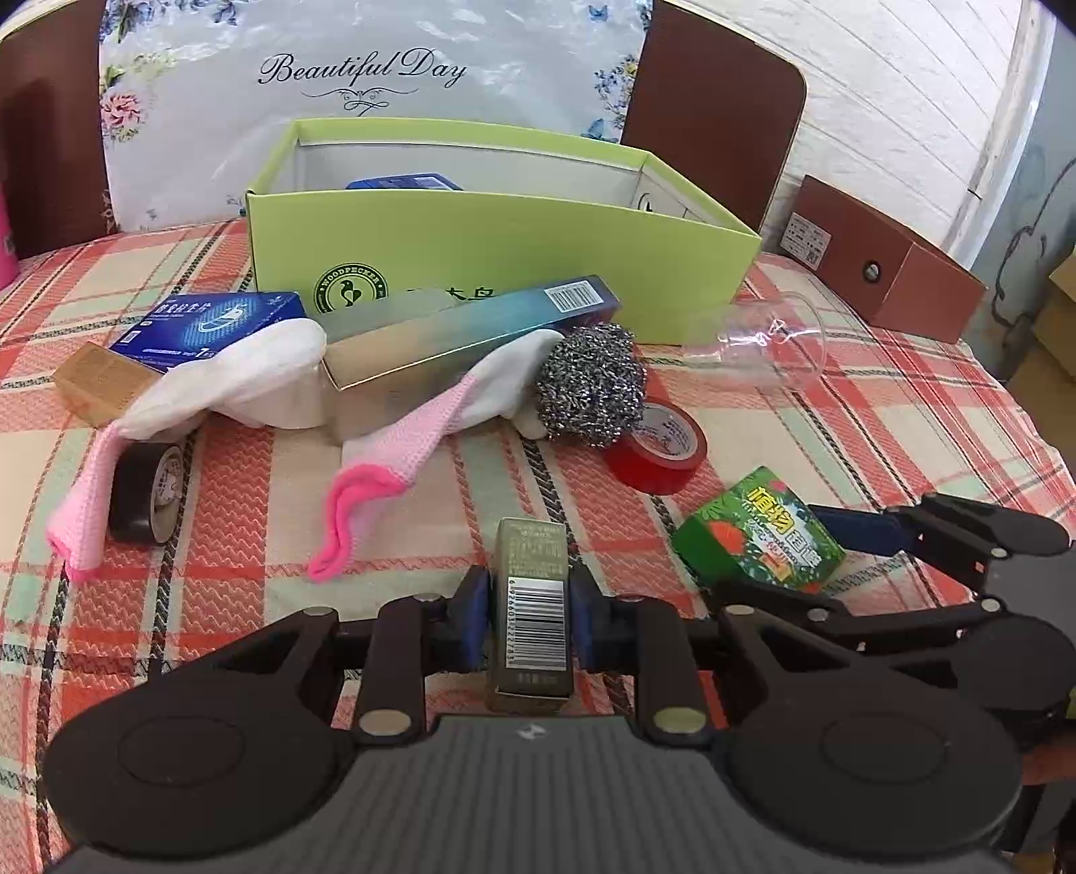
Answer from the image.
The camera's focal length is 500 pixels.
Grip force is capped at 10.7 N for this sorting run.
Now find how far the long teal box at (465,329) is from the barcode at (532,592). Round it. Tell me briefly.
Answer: Estimated: 11 cm.
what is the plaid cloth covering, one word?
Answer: table
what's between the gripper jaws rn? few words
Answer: a small box with a barcode
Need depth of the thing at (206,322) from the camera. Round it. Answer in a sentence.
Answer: It's about 19 cm away.
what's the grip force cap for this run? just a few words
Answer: 10.7 N
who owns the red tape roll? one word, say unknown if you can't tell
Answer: unknown
